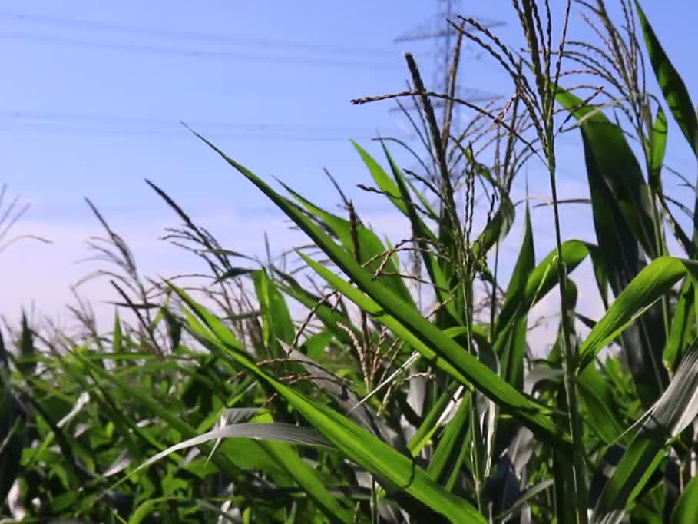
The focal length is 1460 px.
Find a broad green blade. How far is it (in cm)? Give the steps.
Position in the image: (411, 318)
Edge pixels: (199, 135), (564, 442)
Apparent span = sqrt((564 - 199)^2 + (442 - 135)^2) = 477 px
Actual span: about 55.0 cm
Distance from the camera = focal length * actual span / apparent span = 1460 * 55.0 / 477 = 168.3 cm
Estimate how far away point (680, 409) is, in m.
1.792
